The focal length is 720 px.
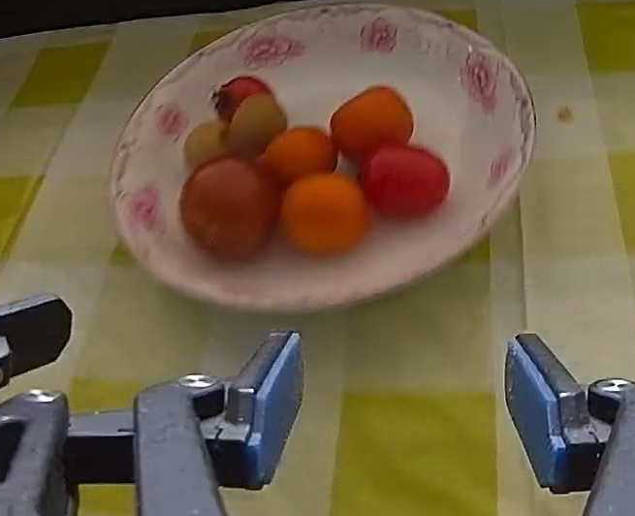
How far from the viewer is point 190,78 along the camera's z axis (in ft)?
1.130

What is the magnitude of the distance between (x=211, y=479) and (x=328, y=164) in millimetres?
226

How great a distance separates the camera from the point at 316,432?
0.252 meters

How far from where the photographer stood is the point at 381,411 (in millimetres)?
252

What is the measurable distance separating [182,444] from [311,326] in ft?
0.641

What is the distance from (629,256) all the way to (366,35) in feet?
0.558

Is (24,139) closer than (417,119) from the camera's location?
No

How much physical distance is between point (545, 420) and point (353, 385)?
0.535 feet

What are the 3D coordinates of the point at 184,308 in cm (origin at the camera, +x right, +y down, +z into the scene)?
(-5.5, 2.1, 29.6)

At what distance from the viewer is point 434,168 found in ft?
0.913

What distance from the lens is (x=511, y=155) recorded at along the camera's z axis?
0.277m

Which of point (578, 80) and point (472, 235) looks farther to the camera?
point (578, 80)

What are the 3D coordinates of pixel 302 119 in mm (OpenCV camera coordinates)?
(-7, -66, 344)

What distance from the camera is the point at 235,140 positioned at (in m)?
0.306

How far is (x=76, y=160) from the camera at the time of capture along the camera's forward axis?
365mm

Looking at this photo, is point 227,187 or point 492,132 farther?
point 492,132

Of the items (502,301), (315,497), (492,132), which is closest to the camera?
(315,497)

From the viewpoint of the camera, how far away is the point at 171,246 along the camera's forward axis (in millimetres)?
291

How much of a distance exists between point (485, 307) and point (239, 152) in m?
0.122

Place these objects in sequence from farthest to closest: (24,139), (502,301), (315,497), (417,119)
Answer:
1. (24,139)
2. (417,119)
3. (502,301)
4. (315,497)

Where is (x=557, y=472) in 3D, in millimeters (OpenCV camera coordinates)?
(33, 31, 95)

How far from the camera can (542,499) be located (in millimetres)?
219

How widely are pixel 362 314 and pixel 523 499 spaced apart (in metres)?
0.096
